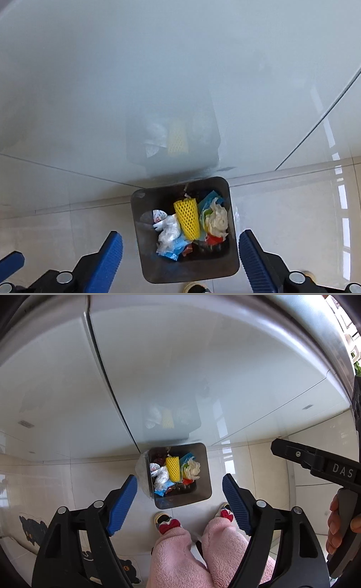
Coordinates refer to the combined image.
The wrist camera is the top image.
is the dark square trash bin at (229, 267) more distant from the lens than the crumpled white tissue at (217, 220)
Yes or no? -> no
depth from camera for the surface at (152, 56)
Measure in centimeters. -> 11 cm
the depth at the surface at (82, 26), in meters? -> 0.08 m
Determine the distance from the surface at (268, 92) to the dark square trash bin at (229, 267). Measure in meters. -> 0.35 m
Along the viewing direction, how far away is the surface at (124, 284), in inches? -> 28 in
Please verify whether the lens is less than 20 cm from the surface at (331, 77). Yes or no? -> yes
